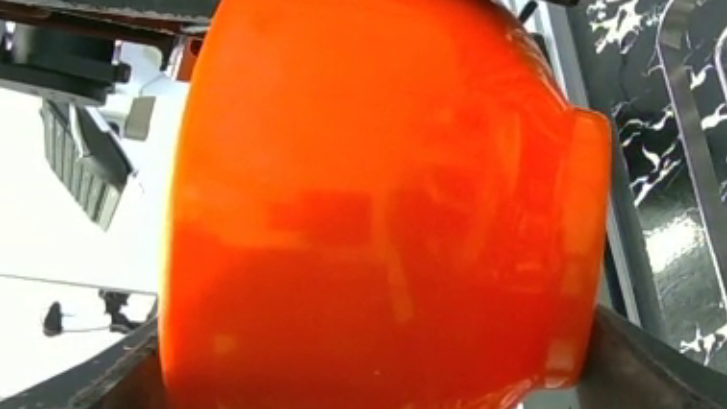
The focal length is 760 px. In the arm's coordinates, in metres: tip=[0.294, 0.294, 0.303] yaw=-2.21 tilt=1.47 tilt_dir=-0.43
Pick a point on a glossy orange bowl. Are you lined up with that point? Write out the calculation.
Glossy orange bowl: pixel (391, 185)
Spot straight below the gripper: right of the image
Gap right in the image: about 0.047 m (as if seen from straight overhead; perspective puts the point's pixel left of the landing spot)
Gap up in the image: about -0.001 m
Image right, in the arm's axes = (cos(yaw), sin(yaw)) = (cos(-2.21), sin(-2.21)) = (-0.597, -0.803)
Image up, in the arm's axes = (-sin(yaw), cos(yaw)) = (0.803, -0.597)
Move = gap right * image right + gap up * image up = 0.047 * (-0.597, -0.803) + (-0.001) * (0.803, -0.597) = (-0.029, -0.037) m
Goal = tip + move = (0.294, 0.294) + (-0.029, -0.037) = (0.265, 0.257) m
Distance to move = sqrt((-0.029)^2 + (-0.037)^2) = 0.047 m
Lined up (within 0.02 m)? 0.047 >= 0.02, so no
